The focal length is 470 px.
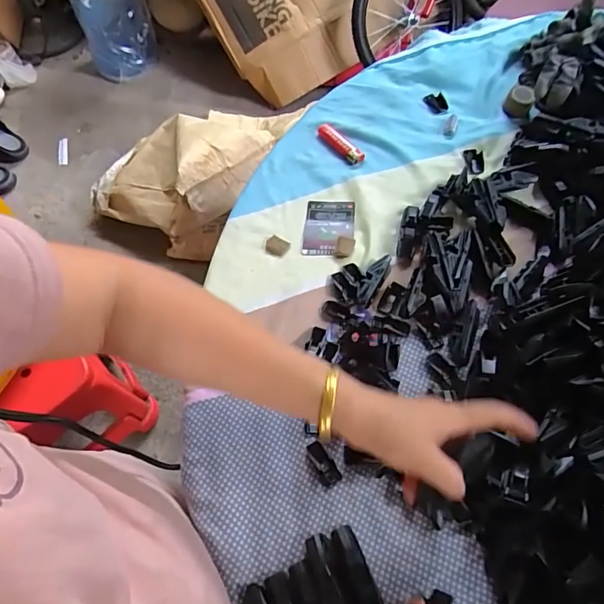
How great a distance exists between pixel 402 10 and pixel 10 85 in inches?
70.64

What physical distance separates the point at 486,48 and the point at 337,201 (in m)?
0.395

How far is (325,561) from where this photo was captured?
0.399 m

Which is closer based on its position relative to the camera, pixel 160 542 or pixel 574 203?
pixel 160 542

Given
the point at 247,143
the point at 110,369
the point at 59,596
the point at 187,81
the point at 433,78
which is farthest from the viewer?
the point at 187,81

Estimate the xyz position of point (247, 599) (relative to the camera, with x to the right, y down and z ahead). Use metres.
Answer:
(-0.045, 0.250, 0.392)

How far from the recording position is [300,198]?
0.612m

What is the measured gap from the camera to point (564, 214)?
56.8 centimetres

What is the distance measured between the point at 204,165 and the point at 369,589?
1.204 meters

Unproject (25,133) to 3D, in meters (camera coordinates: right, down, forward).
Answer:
(-1.212, -0.738, 2.046)

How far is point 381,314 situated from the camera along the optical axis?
1.724 feet

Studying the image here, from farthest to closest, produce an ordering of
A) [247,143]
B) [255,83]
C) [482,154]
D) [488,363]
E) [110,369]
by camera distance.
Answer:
[255,83], [247,143], [110,369], [482,154], [488,363]

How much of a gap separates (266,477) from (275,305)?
0.602 ft

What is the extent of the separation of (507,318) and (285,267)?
252mm

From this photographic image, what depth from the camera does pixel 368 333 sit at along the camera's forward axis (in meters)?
0.513

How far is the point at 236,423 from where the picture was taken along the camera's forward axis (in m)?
0.473

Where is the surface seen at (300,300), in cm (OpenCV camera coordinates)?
(-0.1, -0.2, 53.2)

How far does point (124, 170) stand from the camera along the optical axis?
63.93 inches

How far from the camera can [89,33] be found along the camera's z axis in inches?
80.19

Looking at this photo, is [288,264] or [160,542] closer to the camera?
[160,542]

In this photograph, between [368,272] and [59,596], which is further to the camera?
[368,272]

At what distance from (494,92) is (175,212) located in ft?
3.532

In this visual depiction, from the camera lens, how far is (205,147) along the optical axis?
1.367 meters
